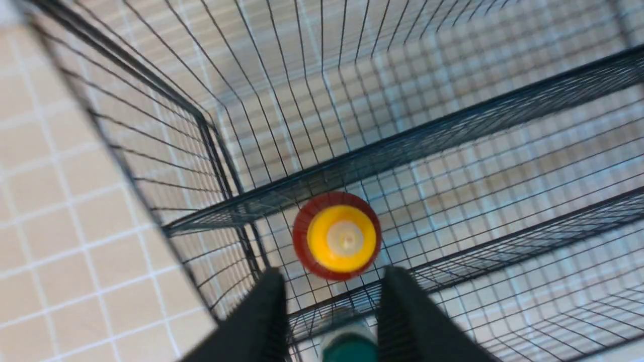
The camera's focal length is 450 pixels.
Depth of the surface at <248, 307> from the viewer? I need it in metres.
roughly 0.09 metres
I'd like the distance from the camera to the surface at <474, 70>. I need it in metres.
roughly 0.39 metres
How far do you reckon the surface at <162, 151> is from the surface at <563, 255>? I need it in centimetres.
roughly 36 centimetres
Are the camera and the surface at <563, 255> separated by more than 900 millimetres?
no
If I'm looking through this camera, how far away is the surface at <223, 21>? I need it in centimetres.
roughly 40 centimetres
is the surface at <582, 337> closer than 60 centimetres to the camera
yes
